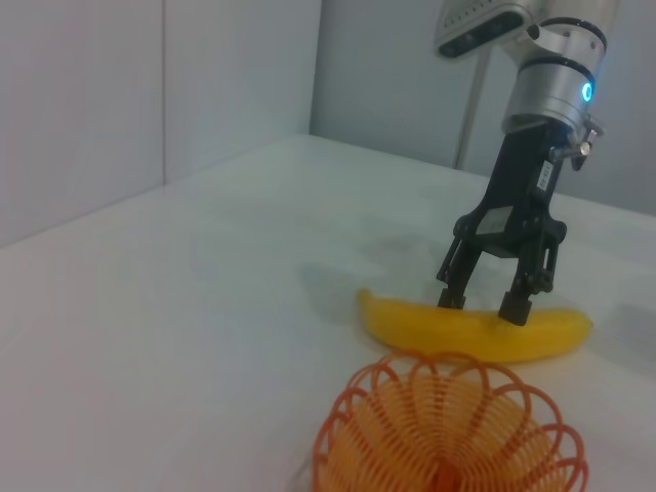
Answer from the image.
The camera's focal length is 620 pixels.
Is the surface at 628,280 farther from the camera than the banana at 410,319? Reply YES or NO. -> YES
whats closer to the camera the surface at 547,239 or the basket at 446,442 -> basket at 446,442
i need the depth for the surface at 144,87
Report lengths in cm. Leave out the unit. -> 61.5
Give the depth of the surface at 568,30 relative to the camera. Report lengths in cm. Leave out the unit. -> 45.2
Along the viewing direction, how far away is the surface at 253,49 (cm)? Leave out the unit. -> 77.2
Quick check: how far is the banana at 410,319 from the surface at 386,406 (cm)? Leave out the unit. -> 10.6
